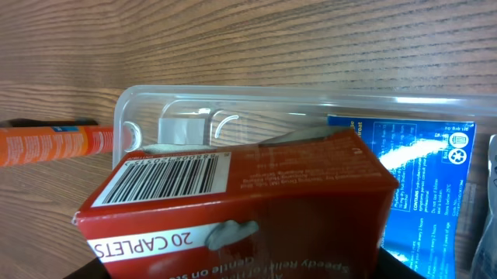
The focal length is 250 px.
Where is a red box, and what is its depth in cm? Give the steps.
Position in the image: (258, 210)
Edge pixels: (81, 206), (390, 203)
Apparent span = √((390 − 81)² + (206 − 203)²) = 309 px
Real span ≈ 6.7 cm
Depth = focal length × real span ÷ apparent span = 250 × 6.7 ÷ 309 = 5.4 cm
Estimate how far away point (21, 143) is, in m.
0.179
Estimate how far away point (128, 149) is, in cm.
16.1
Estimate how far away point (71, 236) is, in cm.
34.4
